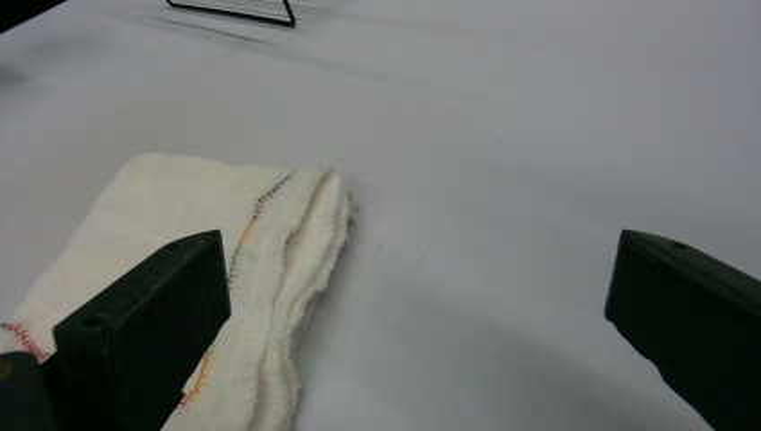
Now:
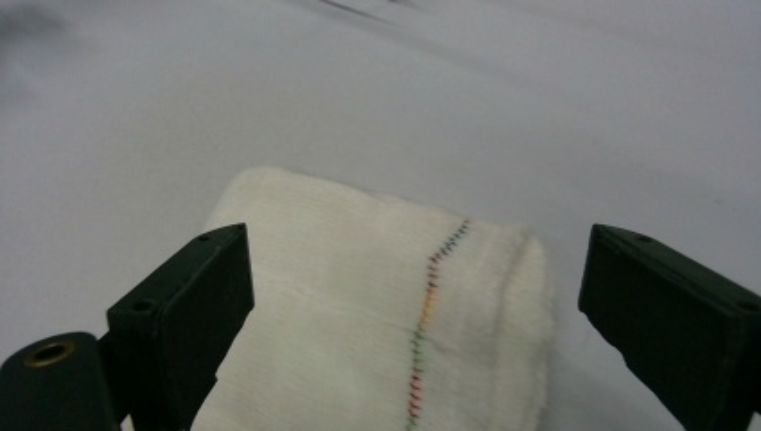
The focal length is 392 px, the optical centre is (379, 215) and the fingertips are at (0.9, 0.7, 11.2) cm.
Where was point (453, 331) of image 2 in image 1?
[261, 244]
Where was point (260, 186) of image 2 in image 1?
[143, 167]
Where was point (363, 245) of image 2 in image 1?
[211, 197]
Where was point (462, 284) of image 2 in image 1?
[277, 214]
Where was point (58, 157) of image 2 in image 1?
out of view
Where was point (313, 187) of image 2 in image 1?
[182, 162]
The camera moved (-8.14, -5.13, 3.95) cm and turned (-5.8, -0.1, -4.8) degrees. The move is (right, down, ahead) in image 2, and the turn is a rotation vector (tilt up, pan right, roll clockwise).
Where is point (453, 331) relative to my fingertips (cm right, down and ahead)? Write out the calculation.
In image 1: (261, 244)
Lens distortion: small
Corrected for the turn = (261, 244) rotated by (5.8, 0.1, 4.8) degrees = (262, 194)
Parallax in x = 262 - 453 = -191 px
Pixels from centre = 262 - 379 = -117 px
Depth = (focal length × move right - pixels from centre × move ahead) / parallax = (392 × (-8.14) - (-117) × 3.95) / (-191) = (-3190.88 - (-462.15)) / (-191) = -2728.73 / (-191) = 14.3 cm
Right of the camera = (x - centre x) × depth / focal length = (453 - 379) × 14.3 / 392 = 2.7 cm
Down from the camera = (y - centre y) × depth / focal length = (331 - 215) × 14.3 / 392 = 4.2 cm
Offset = (right, down, depth) - fingertips = (2.7, 4.2, 14.3) - (0.9, 0.7, 11.2) = (1.8, 3.5, 3.1) cm
Between the fingers? no
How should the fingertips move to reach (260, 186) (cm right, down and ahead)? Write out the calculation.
In image 1: (143, 167)
Lens distortion: small
Corrected for the turn = (143, 167) rotated by (5.8, 0.1, 4.8) degrees = (146, 106)
Parallax in x = 146 - 260 = -114 px
Pixels from centre = 146 - 379 = -233 px
Depth = (focal length × move right - pixels from centre × move ahead) / parallax = (392 × (-8.14) - (-233) × 3.95) / (-114) = (-3190.88 - (-920.35)) / (-114) = -2270.53 / (-114) = 19.9 cm
Right of the camera = (x - centre x) × depth / focal length = (260 - 379) × 19.9 / 392 = -6.0 cm
Down from the camera = (y - centre y) × depth / focal length = (186 - 215) × 19.9 / 392 = -1.5 cm
Offset = (right, down, depth) - fingertips = (-6.0, -1.5, 19.9) - (0.9, 0.7, 11.2) = (-6.9, -2.2, 8.7) cm
Between the fingers? no
